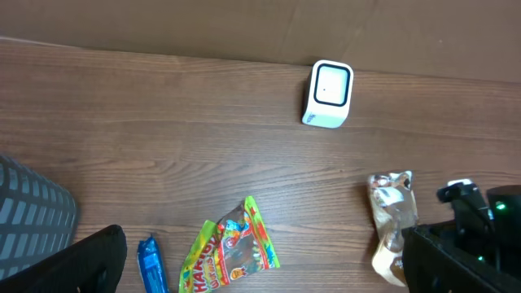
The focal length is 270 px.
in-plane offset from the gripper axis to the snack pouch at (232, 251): 5.1 centimetres to the left; 28.2 centimetres down
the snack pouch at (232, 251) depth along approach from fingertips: 25.1 centimetres
